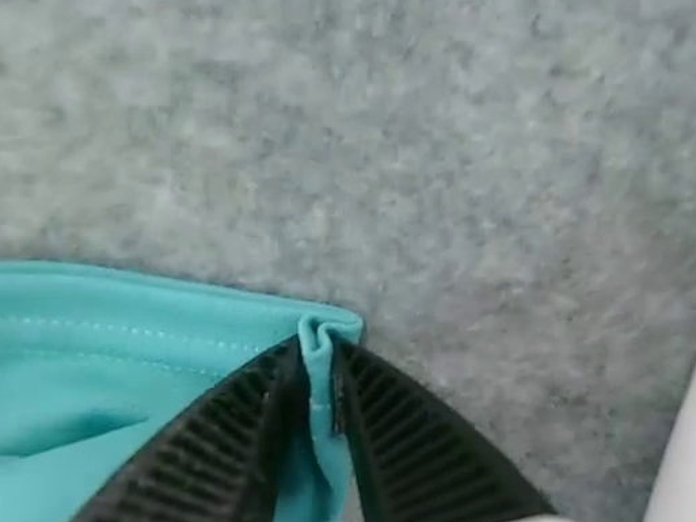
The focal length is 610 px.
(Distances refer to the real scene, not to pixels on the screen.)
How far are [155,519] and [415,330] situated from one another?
60 millimetres

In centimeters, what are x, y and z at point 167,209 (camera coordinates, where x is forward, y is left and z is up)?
(11.8, 3.4, 1.0)

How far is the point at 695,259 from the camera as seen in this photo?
0.121 meters

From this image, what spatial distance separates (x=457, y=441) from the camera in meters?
0.098

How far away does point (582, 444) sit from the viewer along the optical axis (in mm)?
128

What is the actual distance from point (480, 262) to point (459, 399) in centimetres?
2.9

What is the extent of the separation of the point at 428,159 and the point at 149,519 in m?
0.076

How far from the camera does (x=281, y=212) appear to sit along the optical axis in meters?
0.118

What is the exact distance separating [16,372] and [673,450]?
0.131m

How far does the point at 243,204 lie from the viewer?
0.387 ft

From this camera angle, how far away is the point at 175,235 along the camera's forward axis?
119mm

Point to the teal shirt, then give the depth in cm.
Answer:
(82,389), 12.0 cm

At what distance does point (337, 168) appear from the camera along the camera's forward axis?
11.7cm

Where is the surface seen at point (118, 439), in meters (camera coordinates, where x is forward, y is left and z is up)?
(0.119, 0.044, -0.034)

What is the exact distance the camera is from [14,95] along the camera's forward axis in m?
0.114
